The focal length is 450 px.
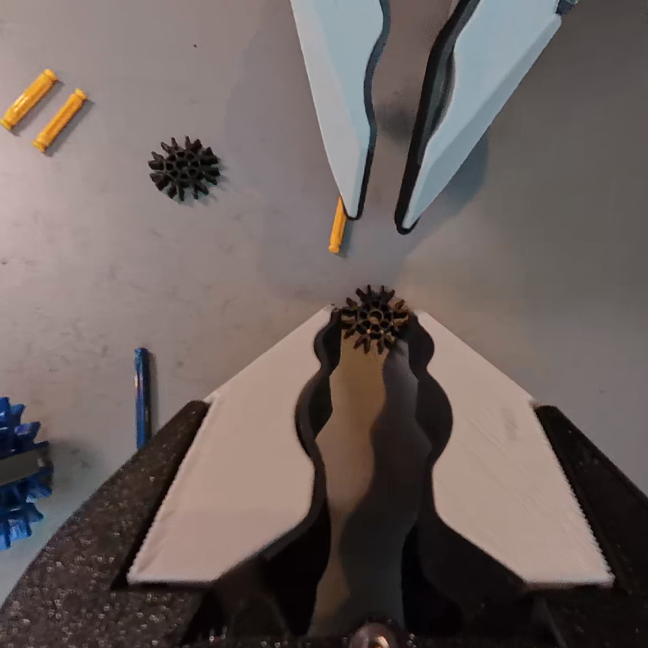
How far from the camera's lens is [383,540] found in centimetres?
13.5

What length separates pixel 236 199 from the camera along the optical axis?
170mm

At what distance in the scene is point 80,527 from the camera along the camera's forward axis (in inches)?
2.88

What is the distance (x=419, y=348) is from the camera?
0.124 metres

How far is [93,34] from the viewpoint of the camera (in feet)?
0.625

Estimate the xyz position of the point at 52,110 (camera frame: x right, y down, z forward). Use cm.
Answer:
(-9.1, -7.2, 18.1)

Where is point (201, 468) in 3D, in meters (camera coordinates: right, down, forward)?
(-0.021, 0.026, 0.082)

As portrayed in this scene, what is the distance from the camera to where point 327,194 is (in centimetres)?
17.1

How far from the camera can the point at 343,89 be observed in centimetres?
12.0

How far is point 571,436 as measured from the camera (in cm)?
8.1

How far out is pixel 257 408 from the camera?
0.096m

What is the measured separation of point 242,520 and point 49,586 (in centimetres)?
2.6

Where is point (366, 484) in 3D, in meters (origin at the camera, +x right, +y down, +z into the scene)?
(0.015, 0.052, 0.140)
